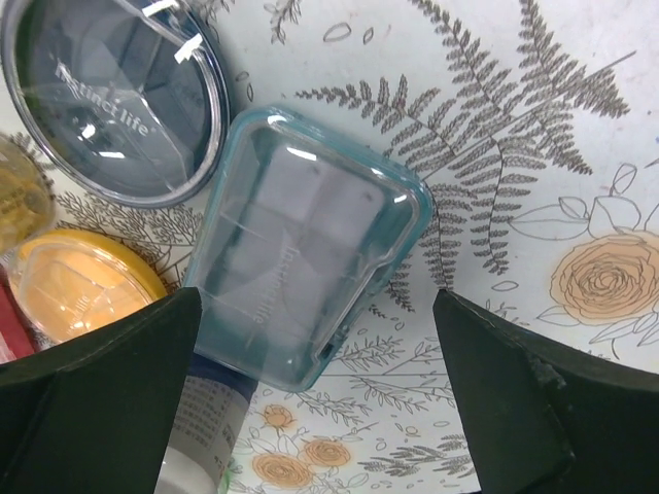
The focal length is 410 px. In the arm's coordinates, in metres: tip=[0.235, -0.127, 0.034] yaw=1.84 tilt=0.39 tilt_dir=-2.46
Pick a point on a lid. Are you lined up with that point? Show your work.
Lid: pixel (314, 218)
Spot straight below the gripper: (326, 270)
Error right in the image ≈ -0.005 m
Error up in the image ≈ 0.024 m
Image right, in the arm's axes = (cos(yaw), sin(yaw)) = (cos(1.84), sin(1.84)) = (-0.266, 0.964)
Image up, in the arm's axes = (-sin(yaw), cos(yaw)) = (-0.964, -0.266)
Move = error right × image right + error up × image up = -0.005 × (-0.266, 0.964) + 0.024 × (-0.964, -0.266) = (-0.022, -0.011) m
Goal = tip + move = (0.235, -0.127) + (-0.022, -0.011) = (0.213, -0.138) m
Length of the move = √((-0.022)² + (-0.011)²) = 0.025 m
Lined up (within 0.02 m)? 0.025 ≥ 0.02, so no
